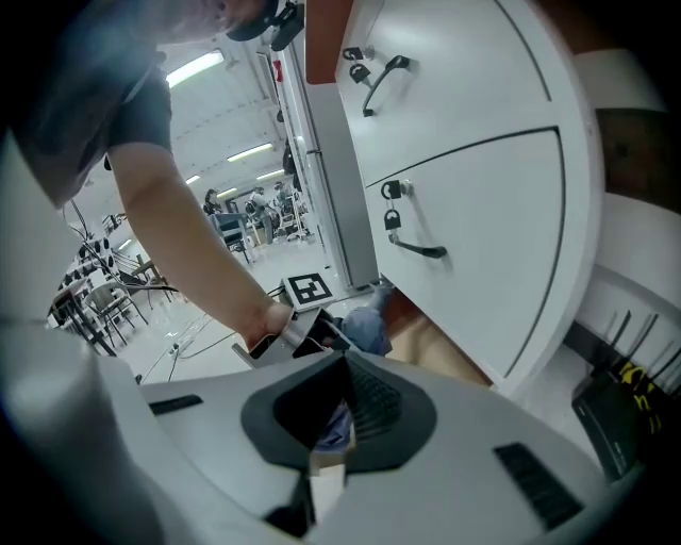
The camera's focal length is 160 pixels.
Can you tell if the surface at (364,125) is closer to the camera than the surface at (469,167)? no
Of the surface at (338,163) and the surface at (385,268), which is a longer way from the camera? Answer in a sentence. In this photo, of the surface at (338,163) and the surface at (385,268), the more distant one is the surface at (338,163).
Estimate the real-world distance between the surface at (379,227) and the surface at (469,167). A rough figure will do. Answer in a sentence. The surface at (379,227) and the surface at (469,167) sit about 218mm from each other.
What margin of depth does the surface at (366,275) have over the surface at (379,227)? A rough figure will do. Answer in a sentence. Relative to the surface at (379,227), the surface at (366,275) is further back by 522mm.
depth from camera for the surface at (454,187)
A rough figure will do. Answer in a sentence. The picture puts the surface at (454,187) at a depth of 107mm.
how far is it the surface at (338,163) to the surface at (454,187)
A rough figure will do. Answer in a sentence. The straight-line distance between the surface at (338,163) and the surface at (454,187) is 650mm.
